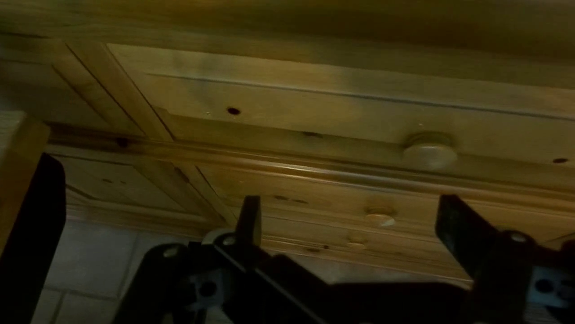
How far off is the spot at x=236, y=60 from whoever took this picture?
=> 0.232m
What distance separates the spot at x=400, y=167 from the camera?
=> 0.332m
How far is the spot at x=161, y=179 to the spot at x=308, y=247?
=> 0.417m
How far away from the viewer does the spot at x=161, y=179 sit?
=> 0.527m
